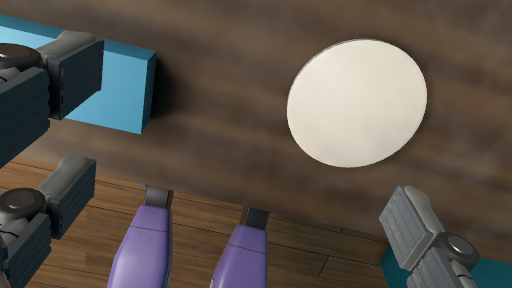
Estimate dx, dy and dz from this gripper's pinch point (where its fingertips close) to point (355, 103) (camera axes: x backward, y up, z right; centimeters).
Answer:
(-12.9, 4.1, 8.1)

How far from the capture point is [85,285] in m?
1.631

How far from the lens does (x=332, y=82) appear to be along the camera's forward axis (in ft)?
0.903

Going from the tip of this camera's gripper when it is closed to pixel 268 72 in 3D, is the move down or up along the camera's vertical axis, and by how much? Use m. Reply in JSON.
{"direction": "up", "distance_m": 0.065}

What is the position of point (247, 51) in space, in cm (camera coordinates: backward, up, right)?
(-27.1, 7.0, -0.6)

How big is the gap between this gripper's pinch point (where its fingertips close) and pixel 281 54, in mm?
142

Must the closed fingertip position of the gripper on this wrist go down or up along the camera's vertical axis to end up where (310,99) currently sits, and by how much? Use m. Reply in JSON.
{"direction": "up", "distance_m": 0.044}

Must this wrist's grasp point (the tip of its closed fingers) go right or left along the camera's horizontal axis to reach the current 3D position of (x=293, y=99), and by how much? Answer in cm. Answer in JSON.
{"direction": "right", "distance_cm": 3.2}

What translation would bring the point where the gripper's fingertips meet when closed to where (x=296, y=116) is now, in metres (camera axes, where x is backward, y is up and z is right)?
(-0.136, 0.031, 0.035)

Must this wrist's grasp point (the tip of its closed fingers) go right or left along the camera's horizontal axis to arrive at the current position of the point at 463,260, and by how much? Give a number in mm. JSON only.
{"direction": "right", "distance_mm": 73}

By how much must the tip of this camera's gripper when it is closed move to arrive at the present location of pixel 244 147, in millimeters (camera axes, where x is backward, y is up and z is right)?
(-158, 6, -7)

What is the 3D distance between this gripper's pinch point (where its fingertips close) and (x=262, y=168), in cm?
16.9

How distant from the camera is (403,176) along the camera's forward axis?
1.060 ft

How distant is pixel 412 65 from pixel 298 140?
10.4 cm

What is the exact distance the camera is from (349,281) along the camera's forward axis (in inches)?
62.18

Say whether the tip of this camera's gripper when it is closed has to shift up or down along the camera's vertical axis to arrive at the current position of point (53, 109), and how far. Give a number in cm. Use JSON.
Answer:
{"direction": "up", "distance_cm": 2.0}

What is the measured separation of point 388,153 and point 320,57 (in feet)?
0.343

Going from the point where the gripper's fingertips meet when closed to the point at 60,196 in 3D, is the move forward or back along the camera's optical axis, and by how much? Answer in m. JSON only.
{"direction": "back", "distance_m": 0.022}

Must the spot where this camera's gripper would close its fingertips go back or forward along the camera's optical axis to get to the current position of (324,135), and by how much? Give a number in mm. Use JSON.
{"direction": "forward", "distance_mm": 144}

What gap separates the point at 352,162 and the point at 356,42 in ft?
0.338
